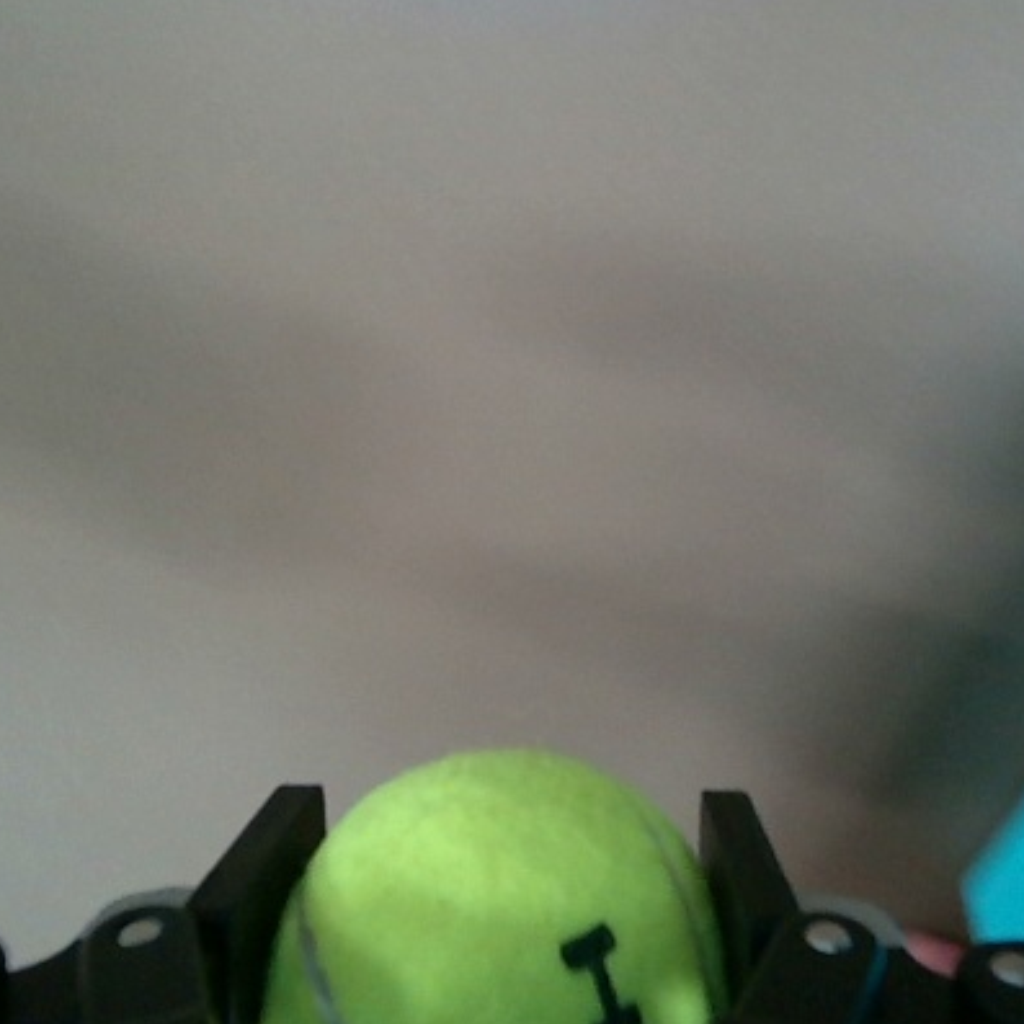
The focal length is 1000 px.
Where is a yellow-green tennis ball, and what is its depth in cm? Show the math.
Location: (501, 924)
Edges: (285, 918), (713, 918)
Size in the image = 713 - 285 = 428 px
Real size ≈ 5.7 cm
Distance from the camera = focal length × real size / size in the image = 1000 × 5.7 / 428 = 13.3 cm
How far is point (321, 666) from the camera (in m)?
0.316
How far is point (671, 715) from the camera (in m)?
0.316
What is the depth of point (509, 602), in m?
0.302
